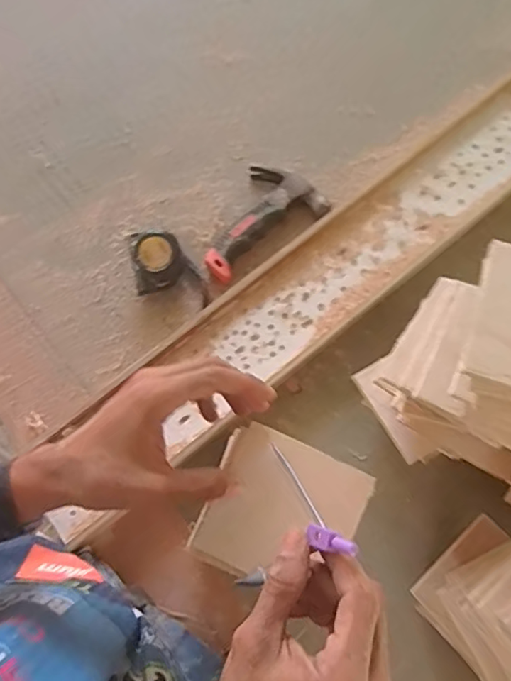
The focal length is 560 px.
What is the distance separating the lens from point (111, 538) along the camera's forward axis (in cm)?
55.3

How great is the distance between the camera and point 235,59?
724 mm

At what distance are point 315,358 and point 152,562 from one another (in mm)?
268

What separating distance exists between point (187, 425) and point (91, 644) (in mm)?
235

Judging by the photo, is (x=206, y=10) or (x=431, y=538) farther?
(x=206, y=10)

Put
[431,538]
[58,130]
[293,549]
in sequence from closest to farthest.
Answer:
[293,549]
[431,538]
[58,130]

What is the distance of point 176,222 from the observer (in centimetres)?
66.4

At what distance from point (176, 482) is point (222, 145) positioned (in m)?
0.465

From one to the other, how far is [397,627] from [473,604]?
146 mm

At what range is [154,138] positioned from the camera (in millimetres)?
695

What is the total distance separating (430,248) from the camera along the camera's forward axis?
619 millimetres

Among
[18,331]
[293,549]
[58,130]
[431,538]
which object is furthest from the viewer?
[58,130]

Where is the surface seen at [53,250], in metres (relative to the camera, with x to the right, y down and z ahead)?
(-0.238, -0.106, 0.652)

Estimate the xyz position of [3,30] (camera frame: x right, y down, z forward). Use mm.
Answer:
(-381, -469, 835)

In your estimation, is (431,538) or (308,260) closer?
(431,538)

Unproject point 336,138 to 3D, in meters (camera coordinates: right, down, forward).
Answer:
(0.099, -0.249, 0.689)

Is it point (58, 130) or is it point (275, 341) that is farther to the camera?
point (58, 130)

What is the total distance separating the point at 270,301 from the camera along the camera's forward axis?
0.613 m

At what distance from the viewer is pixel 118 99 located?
2.314 ft

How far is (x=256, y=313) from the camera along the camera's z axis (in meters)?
0.610

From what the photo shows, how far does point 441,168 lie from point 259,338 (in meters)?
0.296

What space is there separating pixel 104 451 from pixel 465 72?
659 mm

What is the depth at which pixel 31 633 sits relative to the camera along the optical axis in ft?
1.150
